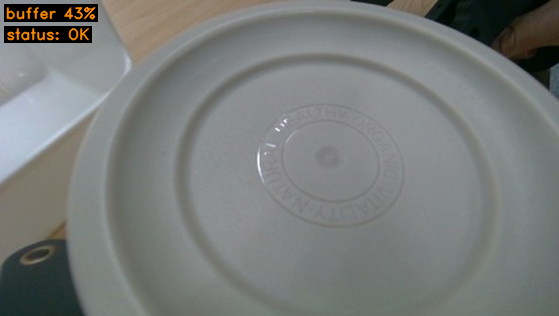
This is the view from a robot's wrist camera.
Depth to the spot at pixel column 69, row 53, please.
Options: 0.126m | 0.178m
0.178m
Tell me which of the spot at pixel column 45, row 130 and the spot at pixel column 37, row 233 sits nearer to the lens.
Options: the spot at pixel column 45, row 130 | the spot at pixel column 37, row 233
the spot at pixel column 37, row 233
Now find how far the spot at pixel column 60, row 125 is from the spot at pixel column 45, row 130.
0.009m
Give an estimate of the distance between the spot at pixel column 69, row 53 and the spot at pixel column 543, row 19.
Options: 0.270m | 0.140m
0.270m
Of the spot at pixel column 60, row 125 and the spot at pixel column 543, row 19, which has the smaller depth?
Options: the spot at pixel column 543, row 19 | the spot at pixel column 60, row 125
the spot at pixel column 543, row 19
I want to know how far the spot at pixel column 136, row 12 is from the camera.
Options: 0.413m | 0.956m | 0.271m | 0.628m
0.271m
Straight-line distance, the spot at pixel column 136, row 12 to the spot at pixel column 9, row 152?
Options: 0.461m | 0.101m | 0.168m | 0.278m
0.168m
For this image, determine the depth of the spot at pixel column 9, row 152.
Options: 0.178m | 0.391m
0.178m
